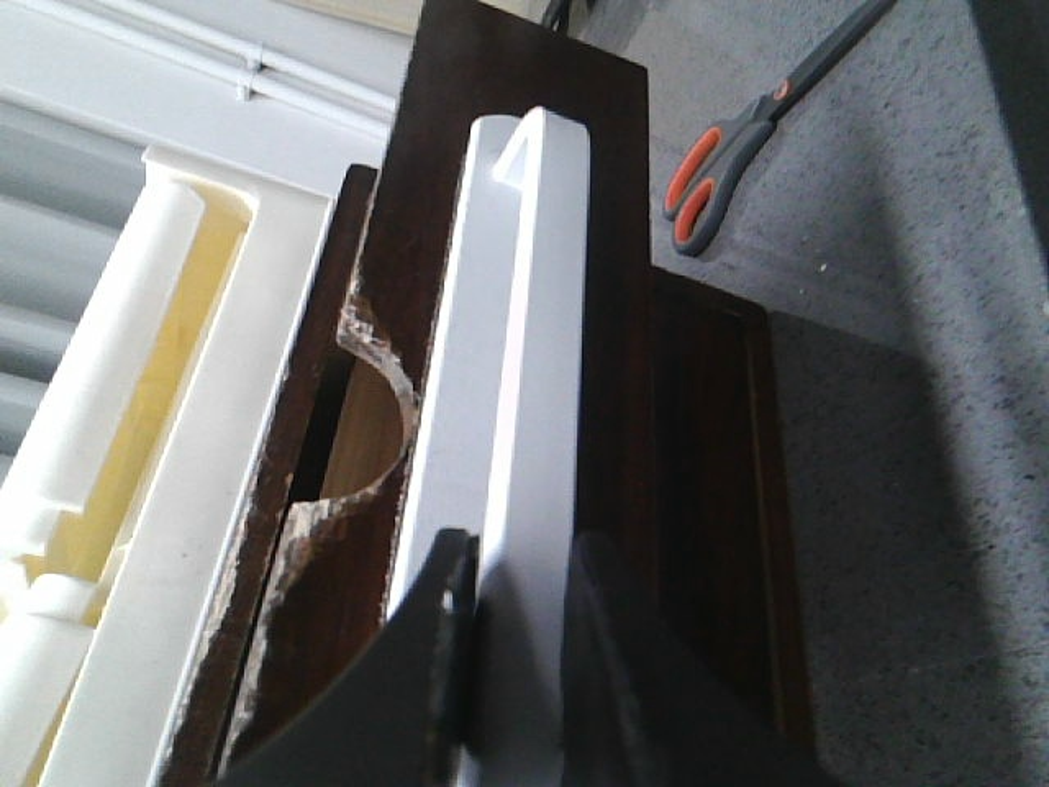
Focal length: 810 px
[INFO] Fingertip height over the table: 169 millimeters
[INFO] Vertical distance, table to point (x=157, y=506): 233 millimeters
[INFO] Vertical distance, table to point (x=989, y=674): 0 millimeters
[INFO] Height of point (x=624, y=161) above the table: 139 millimeters
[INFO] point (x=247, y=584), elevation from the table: 201 millimeters
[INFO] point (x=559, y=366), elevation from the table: 172 millimeters
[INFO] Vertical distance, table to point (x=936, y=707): 0 millimeters
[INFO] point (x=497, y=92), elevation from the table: 175 millimeters
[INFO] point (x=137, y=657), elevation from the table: 224 millimeters
